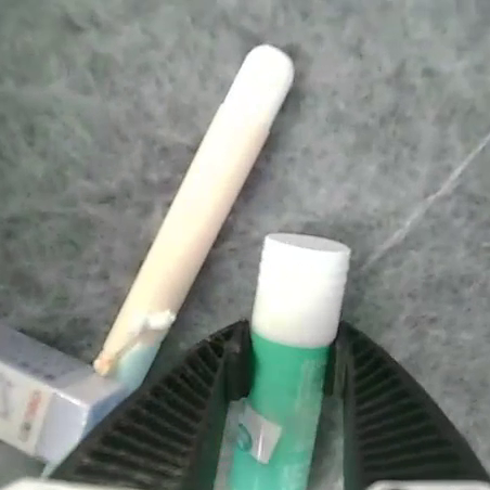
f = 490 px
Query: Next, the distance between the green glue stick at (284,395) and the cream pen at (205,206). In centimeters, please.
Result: 4.6
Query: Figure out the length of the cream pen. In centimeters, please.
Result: 8.5
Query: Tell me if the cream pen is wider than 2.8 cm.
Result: No.
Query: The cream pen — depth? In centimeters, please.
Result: 11.2
